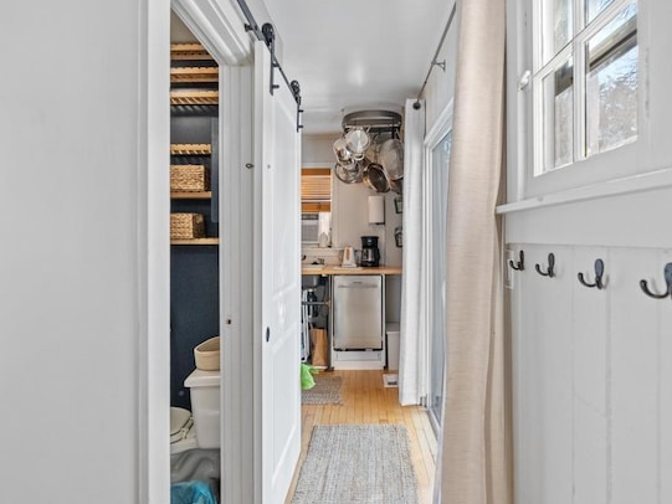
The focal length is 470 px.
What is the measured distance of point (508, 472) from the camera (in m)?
1.39

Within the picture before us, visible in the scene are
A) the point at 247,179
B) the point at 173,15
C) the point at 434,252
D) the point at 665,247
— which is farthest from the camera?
the point at 434,252

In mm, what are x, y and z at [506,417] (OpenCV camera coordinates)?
(522, 508, 1410)

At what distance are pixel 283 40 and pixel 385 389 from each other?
292cm

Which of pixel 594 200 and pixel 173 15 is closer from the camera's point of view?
pixel 594 200

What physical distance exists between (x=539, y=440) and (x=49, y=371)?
1.10 metres

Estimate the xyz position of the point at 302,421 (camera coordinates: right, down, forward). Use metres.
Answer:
(-0.24, 1.23, 3.41)

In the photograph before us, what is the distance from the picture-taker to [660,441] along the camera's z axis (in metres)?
0.70

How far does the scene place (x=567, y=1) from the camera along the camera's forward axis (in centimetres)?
111

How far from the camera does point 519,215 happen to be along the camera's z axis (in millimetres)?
1287

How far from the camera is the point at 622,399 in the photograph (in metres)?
0.80

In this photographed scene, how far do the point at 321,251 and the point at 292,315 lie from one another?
9.39 feet

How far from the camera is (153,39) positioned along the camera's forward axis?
3.14 feet

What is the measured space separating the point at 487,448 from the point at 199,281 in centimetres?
181

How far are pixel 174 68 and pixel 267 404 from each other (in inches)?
71.5

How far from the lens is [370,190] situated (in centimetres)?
534

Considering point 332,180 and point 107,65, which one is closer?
point 107,65

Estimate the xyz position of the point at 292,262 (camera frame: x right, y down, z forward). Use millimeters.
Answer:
(-241, 59, 2632)

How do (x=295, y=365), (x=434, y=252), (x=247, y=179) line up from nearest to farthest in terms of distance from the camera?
(x=247, y=179) < (x=295, y=365) < (x=434, y=252)

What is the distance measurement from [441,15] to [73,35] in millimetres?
2075

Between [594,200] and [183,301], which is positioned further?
[183,301]

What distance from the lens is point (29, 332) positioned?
789 millimetres

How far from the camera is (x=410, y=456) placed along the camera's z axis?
9.26ft
